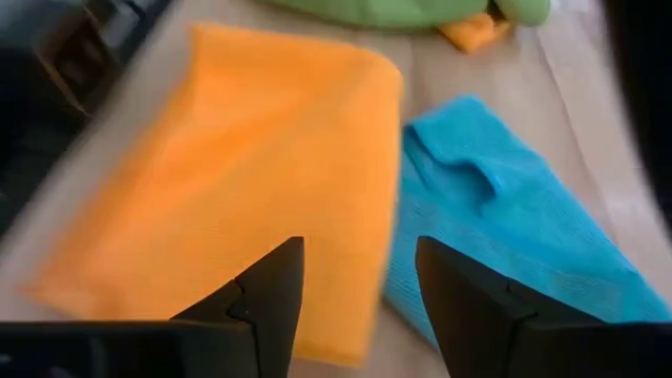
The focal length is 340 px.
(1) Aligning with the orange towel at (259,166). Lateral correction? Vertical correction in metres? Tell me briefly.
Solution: 0.050m to the left and 0.004m up, roughly.
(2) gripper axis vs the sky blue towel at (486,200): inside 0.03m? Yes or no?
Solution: no
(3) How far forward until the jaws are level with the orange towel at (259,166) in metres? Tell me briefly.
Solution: 0.077m ahead.
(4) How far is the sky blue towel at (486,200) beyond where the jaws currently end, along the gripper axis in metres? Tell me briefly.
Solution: Approx. 0.084m.
